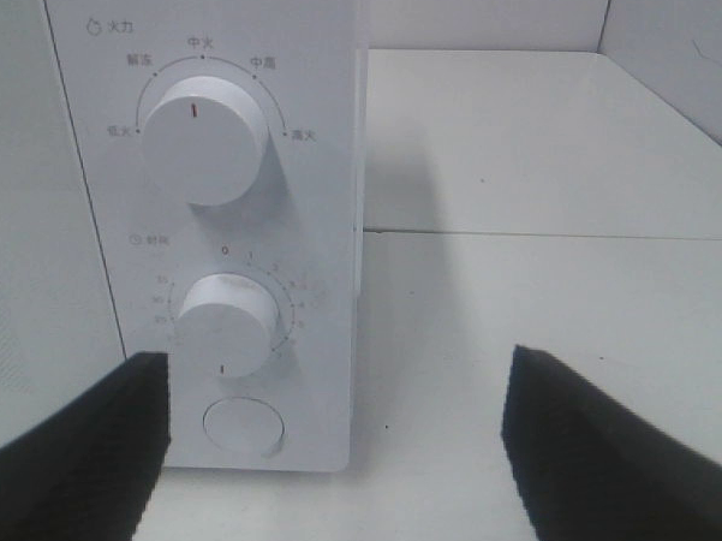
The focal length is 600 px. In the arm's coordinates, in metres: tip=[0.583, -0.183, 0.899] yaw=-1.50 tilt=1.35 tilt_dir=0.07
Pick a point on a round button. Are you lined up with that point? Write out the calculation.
Round button: pixel (243, 427)
Where the gripper would land if it went straight down: below the picture
Gap right in the picture ≈ -0.036 m
Gap up in the picture ≈ 0.093 m
Picture right, in the arm's axes = (cos(yaw), sin(yaw)) = (cos(-1.50), sin(-1.50)) = (0.071, -0.997)
Picture up, in the arm's axes = (-sin(yaw), cos(yaw)) = (0.997, 0.071)
Move = gap right · picture right + gap up · picture up = -0.036 · (0.071, -0.997) + 0.093 · (0.997, 0.071) = (0.090, 0.042) m
New position = tip + move = (0.583, -0.183) + (0.090, 0.042) = (0.673, -0.141) m
Distance to move = √(0.090² + 0.042²) = 0.099 m
Lined up (within 0.02 m)? 0.099 ≥ 0.02, so no
